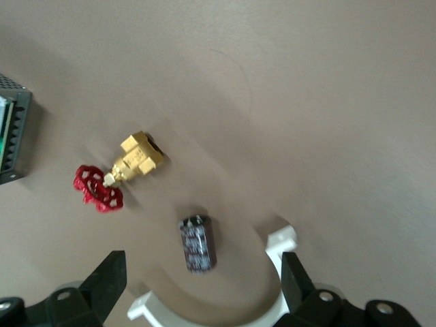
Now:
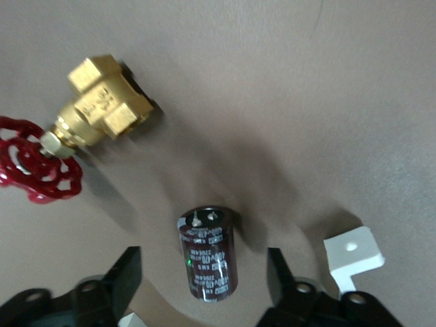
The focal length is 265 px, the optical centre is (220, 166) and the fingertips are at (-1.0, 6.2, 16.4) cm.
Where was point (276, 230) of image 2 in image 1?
[239, 229]
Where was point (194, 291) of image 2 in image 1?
[189, 268]
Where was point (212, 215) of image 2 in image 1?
[198, 219]
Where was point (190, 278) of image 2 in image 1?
[186, 259]
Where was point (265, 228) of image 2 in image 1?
[232, 228]
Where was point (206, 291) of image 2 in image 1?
[195, 266]
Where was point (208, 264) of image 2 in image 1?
[196, 249]
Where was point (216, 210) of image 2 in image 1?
[201, 216]
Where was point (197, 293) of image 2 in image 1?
[191, 268]
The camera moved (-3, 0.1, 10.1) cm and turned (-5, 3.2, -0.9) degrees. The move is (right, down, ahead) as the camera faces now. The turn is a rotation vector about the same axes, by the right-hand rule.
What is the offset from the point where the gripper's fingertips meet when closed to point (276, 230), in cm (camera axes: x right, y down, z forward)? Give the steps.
Match in image 1: (239, 229)
Lens distortion: small
Without the rotation = (239, 229) rotated by (5, -3.2, 0.9) degrees = (223, 205)
Parallax in x = 223 − 276 = -53 px
Pixels from centre = 223 − 220 = 3 px
Depth = (focal length × move right − pixels from centre × move ahead) / parallax = (265 × (-3) − 3 × 10.1) / (-53) = (-795 − 30.3) / (-53) = -825.3 / (-53) = 15.6 cm
Right of the camera = (x − centre x) × depth / focal length = (276 − 220) × 15.6 / 265 = 3.3 cm
Down from the camera = (y − centre y) × depth / focal length = (230 − 166) × 15.6 / 265 = 3.8 cm
From the fingertips = (right, down, depth) − fingertips = (3.3, 3.8, 15.6) − (-1.0, 6.2, 16.4) = (4.3, -2.4, -0.8) cm
If I closed now, would that point be between the fingertips? no
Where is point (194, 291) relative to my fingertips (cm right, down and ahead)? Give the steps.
Match in image 1: (189, 268)
Lens distortion: small
Without the rotation = (189, 268) rotated by (5, -3.2, 0.9) degrees = (174, 242)
Parallax in y = 242 − 291 = -49 px
Pixels from centre = 242 − 166 = 76 px
Depth = (focal length × move down − pixels from centre × move ahead) / parallax = (265 × 0.1 − 76 × 10.1) / (-49) = (26.5 − 767.6) / (-49) = -741.1 / (-49) = 15.1 cm
Right of the camera = (x − centre x) × depth / focal length = (194 − 220) × 15.1 / 265 = -1.5 cm
Down from the camera = (y − centre y) × depth / focal length = (291 − 166) × 15.1 / 265 = 7.1 cm
From the fingertips = (right, down, depth) − fingertips = (-1.5, 7.1, 15.1) − (-1.0, 6.2, 16.4) = (-0.5, 0.9, -1.3) cm
If I closed now, would that point be between the fingertips? yes
